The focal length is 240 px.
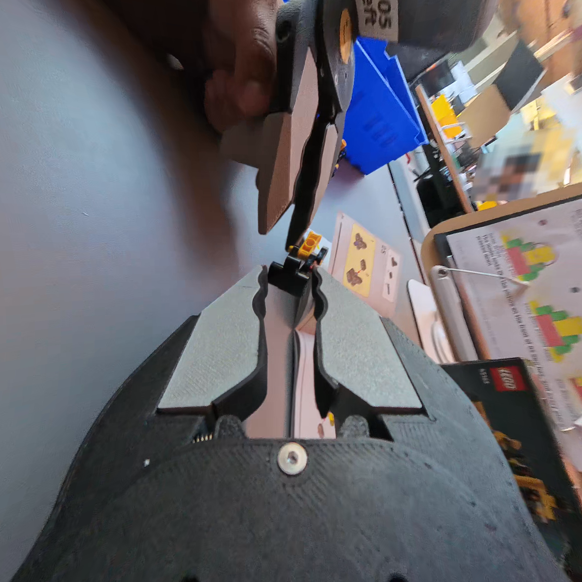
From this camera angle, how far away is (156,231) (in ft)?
0.510

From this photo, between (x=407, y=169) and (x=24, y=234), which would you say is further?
(x=407, y=169)

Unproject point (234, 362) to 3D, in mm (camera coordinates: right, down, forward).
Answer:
(-17, 22, 75)

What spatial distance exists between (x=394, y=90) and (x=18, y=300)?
572mm

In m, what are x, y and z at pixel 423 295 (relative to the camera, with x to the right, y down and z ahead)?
(0.242, 0.007, 0.446)

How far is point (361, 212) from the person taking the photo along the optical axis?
382 mm

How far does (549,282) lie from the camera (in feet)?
0.944

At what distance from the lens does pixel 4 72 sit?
0.418ft

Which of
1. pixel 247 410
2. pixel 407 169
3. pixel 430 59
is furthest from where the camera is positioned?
pixel 430 59

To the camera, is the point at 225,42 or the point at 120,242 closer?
the point at 120,242

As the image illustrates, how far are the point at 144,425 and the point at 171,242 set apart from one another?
0.127 m

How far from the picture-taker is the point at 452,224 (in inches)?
13.22

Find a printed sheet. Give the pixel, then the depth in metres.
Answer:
(507,315), 0.294 metres

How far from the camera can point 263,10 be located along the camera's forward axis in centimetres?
14.4

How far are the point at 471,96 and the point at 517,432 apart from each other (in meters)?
6.329

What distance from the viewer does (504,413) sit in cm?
21.2

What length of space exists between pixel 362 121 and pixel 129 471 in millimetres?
419

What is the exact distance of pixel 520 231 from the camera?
1.007 ft
